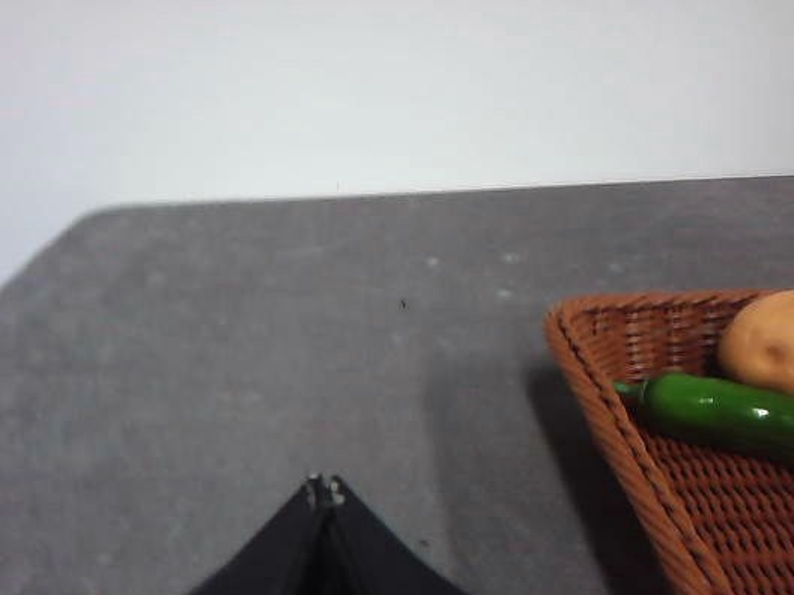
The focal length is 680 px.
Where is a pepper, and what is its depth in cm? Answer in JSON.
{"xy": [698, 409], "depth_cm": 32.0}
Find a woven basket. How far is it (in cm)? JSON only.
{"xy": [715, 511], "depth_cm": 29.7}
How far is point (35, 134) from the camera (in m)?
0.733
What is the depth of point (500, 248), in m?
0.600
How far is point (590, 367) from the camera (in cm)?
30.6
